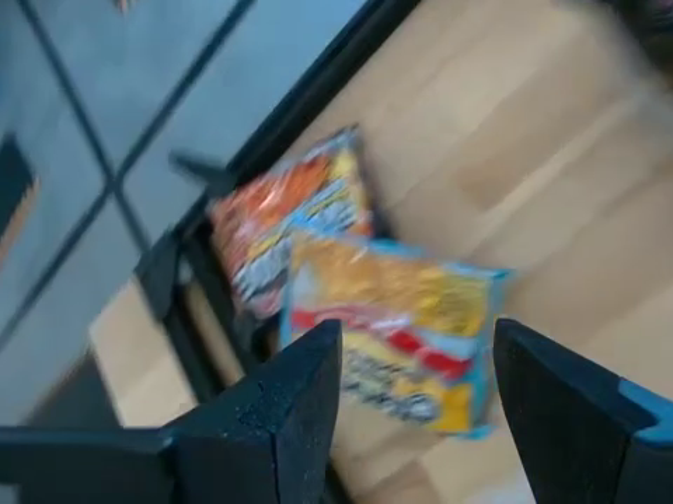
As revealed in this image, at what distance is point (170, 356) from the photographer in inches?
16.64

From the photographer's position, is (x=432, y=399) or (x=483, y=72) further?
(x=483, y=72)

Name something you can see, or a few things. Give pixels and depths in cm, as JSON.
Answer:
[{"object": "yellow packet", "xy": [391, 329], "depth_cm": 24.9}]

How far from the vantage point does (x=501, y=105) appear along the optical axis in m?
0.272

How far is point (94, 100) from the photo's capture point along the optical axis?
6.540 ft

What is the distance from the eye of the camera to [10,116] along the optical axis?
2384mm

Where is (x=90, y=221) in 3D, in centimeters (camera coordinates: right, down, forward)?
(-101.0, -12.4, 195.2)

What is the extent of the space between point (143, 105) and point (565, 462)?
1.991 meters

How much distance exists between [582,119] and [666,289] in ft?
0.337

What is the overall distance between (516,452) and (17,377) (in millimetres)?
2565

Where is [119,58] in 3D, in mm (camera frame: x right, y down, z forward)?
(-875, -789, 1916)

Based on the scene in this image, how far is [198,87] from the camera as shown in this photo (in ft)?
5.388

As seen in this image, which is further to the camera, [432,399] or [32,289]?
[32,289]

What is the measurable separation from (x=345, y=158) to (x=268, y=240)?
0.252ft

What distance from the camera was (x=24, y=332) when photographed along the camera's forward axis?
7.235ft

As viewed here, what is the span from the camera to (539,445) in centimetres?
7.9

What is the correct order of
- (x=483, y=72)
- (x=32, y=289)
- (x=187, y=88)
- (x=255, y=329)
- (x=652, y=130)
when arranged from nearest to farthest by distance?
(x=652, y=130) < (x=483, y=72) < (x=255, y=329) < (x=187, y=88) < (x=32, y=289)

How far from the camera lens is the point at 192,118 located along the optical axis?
1643 mm
